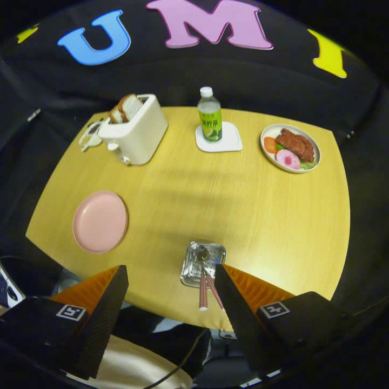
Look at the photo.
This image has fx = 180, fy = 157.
The white coaster near (221,144) appears at a camera distance of 52.0 cm.
The camera depth at the point at (172,158) is 54.2 cm.
The point at (257,169) lies at roughly 47.3 cm from the camera.
The range offset of the point at (85,214) beyond the point at (200,108) is 7.6 cm.
In terms of distance to the camera, between the point at (298,135) and the point at (260,98) the larger belongs to the point at (260,98).
The z-distance from the camera to the point at (95,258) is 42.4 cm.
